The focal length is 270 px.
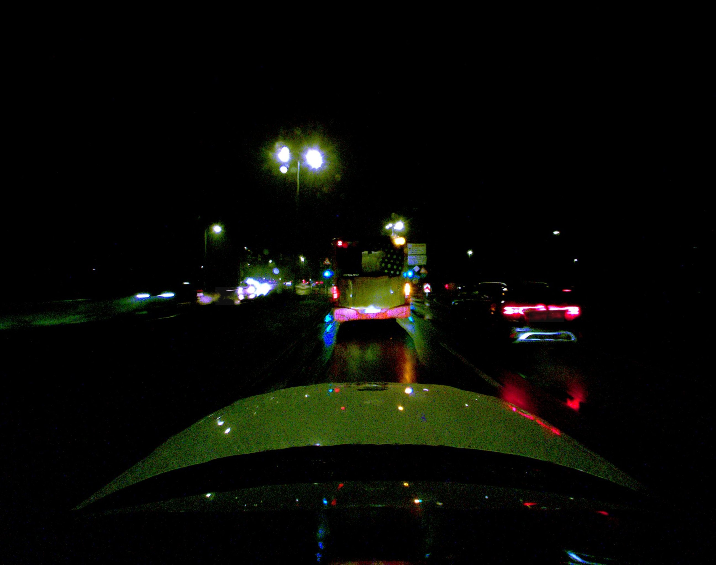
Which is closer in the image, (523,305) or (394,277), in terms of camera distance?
(523,305)

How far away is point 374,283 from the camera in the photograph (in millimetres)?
8209

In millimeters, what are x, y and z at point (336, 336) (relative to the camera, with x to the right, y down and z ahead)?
(-760, 1584, 7736)

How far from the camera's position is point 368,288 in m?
8.21

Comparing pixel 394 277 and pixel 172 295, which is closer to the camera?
pixel 394 277

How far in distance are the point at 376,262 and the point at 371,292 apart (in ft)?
2.98

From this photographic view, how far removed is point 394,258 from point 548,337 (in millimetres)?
4438

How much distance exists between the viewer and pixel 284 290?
14.4 m

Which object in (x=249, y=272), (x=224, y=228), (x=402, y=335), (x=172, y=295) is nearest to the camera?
(x=402, y=335)

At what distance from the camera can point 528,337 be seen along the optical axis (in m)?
5.30

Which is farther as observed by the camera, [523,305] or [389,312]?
[389,312]

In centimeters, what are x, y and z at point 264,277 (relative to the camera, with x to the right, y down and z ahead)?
(-320, -11, 868)

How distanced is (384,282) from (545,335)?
4301mm

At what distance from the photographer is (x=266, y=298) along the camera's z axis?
37.4 ft

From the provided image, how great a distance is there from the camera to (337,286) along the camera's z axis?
8.19 metres

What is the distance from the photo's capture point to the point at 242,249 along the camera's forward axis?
162 ft

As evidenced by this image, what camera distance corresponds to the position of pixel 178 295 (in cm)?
1801

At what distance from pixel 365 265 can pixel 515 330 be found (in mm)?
4387

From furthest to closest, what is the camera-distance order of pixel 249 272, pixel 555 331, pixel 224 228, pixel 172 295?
pixel 224 228 → pixel 172 295 → pixel 249 272 → pixel 555 331

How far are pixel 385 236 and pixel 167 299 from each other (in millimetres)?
16468

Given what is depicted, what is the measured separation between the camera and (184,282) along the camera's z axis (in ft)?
111

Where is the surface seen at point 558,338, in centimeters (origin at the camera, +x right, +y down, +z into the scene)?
(380, 111, 522)

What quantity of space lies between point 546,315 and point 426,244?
26.2 metres
